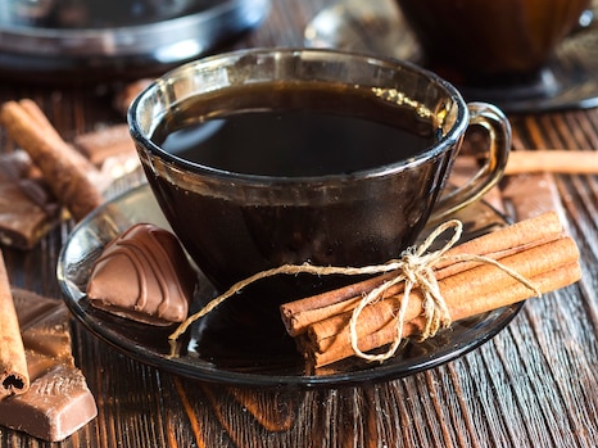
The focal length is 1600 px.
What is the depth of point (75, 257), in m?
0.472
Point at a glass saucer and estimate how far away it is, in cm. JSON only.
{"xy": [241, 327], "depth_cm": 45.4}
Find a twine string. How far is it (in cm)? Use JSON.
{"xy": [407, 274], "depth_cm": 44.2}
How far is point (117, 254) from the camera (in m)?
0.455
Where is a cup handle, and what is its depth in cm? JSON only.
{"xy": [488, 167], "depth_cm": 48.4}
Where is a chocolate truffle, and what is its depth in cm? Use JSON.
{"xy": [144, 277], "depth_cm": 45.0}
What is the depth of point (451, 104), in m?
0.462
